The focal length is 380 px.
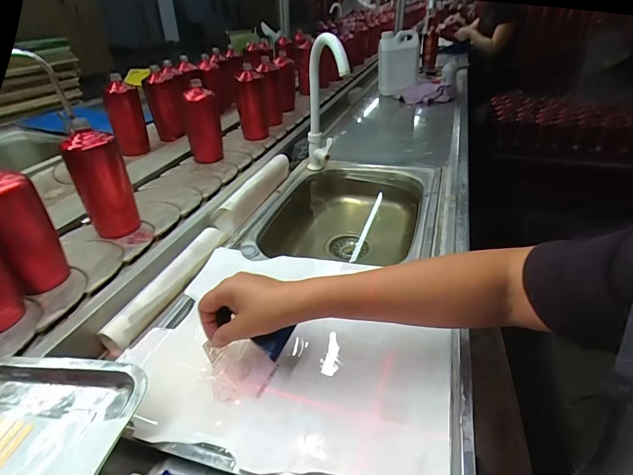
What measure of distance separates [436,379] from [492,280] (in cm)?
13.1

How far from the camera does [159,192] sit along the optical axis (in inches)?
32.85

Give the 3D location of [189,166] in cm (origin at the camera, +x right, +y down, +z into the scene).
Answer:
(-32.9, -18.4, 98.4)

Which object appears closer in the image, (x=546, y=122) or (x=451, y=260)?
(x=451, y=260)

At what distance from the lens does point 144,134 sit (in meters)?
1.08

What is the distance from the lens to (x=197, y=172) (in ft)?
3.11

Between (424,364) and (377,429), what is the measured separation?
0.336 feet

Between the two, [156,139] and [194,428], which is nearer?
[194,428]

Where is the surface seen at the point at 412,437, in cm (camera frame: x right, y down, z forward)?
(9.2, 19.2, 36.4)

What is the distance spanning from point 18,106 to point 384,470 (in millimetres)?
2601

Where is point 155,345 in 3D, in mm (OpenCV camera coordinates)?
(-205, 137, 483)

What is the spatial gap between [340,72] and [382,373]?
1.943 feet

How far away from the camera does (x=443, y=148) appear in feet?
3.36

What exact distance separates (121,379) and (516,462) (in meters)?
0.72

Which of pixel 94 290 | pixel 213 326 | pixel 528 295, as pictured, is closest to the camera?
pixel 528 295

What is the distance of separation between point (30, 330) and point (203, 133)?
59.7cm

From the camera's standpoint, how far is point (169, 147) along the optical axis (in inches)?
44.34

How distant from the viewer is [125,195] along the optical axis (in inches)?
27.19

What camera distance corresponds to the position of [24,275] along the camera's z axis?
550 millimetres

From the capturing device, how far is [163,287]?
56.1cm

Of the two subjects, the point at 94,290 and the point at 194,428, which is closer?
the point at 194,428

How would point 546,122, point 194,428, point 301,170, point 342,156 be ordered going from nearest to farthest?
point 194,428, point 301,170, point 342,156, point 546,122

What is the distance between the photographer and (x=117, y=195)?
680mm
